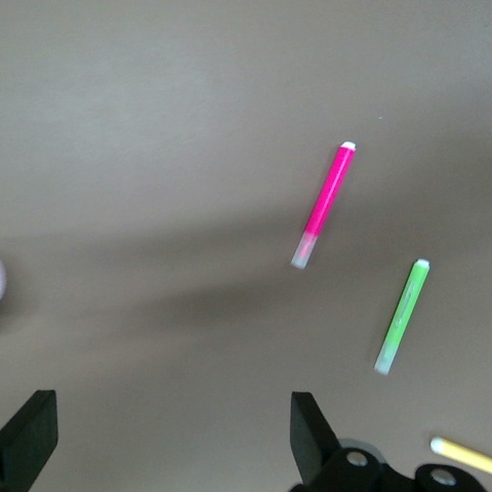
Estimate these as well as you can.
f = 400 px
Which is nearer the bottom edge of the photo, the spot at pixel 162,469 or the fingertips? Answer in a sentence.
The spot at pixel 162,469 is nearer the bottom of the photo than the fingertips.
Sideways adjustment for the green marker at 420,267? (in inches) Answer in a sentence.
The sideways correction needed to align the end effector with the green marker at 420,267 is 9.6 inches to the right.
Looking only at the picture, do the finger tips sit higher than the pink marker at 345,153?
No.
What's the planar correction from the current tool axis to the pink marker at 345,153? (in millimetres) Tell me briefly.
Move 153 millimetres to the right and 137 millimetres up.
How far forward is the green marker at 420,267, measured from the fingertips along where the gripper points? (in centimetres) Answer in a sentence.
Along where the gripper points, the separation between its tips and the green marker at 420,267 is 25.7 centimetres.
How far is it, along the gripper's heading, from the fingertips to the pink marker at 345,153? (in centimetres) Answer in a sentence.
The axial distance from the jaws to the pink marker at 345,153 is 23.7 centimetres.
